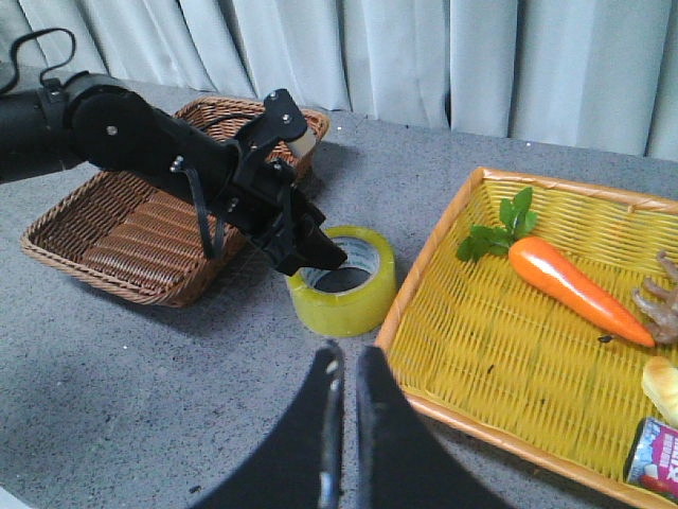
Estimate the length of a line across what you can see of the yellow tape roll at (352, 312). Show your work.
Physical size ≈ 11.8 cm
Edge pixels: (311, 329), (384, 238)
Apparent size = √((384 − 311)² + (329 − 238)²) = 117 px
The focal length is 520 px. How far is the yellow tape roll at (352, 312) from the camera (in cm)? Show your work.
Depth = focal length × physical size / apparent size = 520 × 11.8 / 117 = 52.4 cm
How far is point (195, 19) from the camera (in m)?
0.805
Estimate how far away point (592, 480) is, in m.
0.319
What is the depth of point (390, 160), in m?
0.704
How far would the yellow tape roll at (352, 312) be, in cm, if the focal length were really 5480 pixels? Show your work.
Depth = focal length × physical size / apparent size = 5480 × 11.8 / 117 = 552.7 cm
